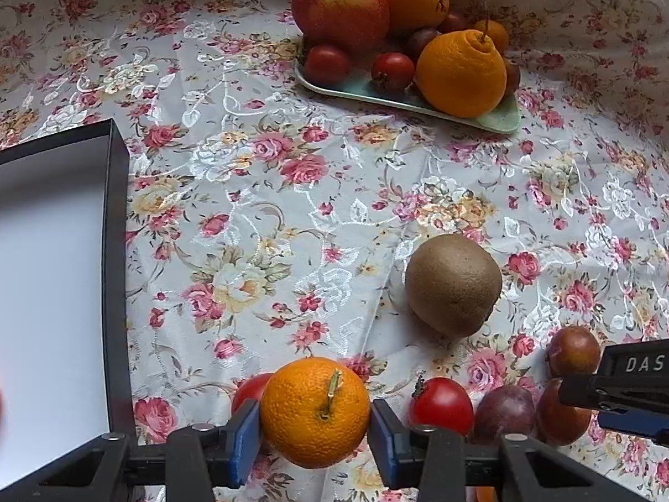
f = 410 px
the kiwi @ (x=453, y=280) grip opening: 5.2 centimetres.
the small orange fruit @ (x=315, y=402) width: 3.7 centimetres.
the small orange fruit @ (x=315, y=402) vs the red tomato @ (x=441, y=402) farther: The red tomato.
range the red tomato @ (x=441, y=402) to the kiwi @ (x=453, y=280): 6.1 centimetres.
